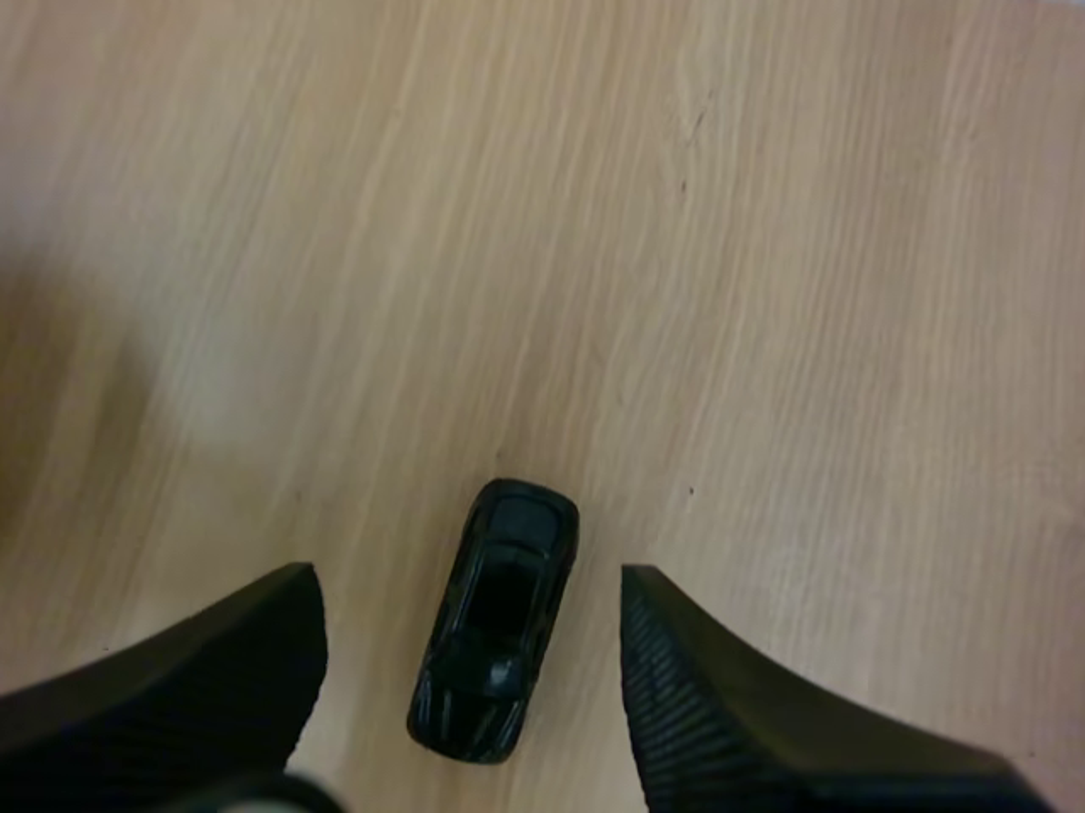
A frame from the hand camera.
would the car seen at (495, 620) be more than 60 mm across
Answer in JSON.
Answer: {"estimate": false}
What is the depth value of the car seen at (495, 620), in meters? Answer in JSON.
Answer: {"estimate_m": 0.153}
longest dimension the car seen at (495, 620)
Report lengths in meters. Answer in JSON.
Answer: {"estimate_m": 0.067}
